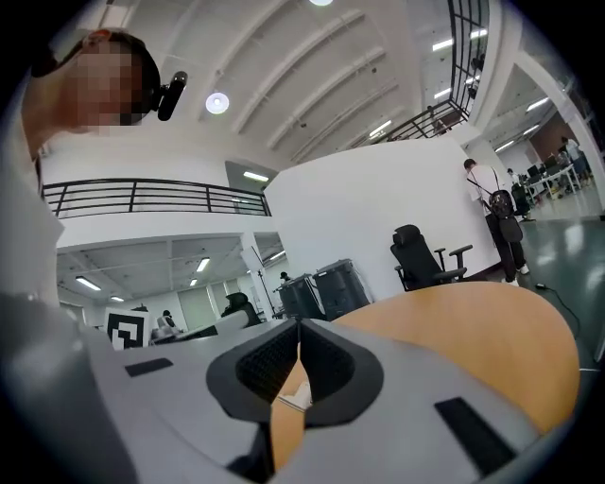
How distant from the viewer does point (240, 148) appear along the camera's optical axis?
377.8cm

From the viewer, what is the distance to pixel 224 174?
315.0 cm

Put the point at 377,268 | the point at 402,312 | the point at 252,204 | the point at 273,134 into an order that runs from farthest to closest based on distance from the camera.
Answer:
the point at 273,134 > the point at 252,204 > the point at 377,268 > the point at 402,312

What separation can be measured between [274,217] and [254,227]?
2.161 ft

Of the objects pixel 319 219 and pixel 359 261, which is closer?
pixel 359 261

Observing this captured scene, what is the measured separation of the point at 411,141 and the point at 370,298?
2642 mm

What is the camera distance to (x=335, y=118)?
4406 millimetres

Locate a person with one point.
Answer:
[491, 204]

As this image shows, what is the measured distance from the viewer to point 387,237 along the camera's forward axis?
2073mm

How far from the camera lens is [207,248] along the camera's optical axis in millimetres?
3102

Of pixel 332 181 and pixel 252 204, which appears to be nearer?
pixel 332 181

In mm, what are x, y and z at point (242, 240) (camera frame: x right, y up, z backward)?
(-1231, 134, -2869)

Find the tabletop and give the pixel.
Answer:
(473, 339)

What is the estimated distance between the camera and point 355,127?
498.2 cm

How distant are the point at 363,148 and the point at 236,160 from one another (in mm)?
3421

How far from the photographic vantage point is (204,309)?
4.678 metres

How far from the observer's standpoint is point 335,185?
251.5cm

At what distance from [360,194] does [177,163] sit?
3.848 meters

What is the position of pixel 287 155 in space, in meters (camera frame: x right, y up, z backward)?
(-0.594, 4.017, -5.649)
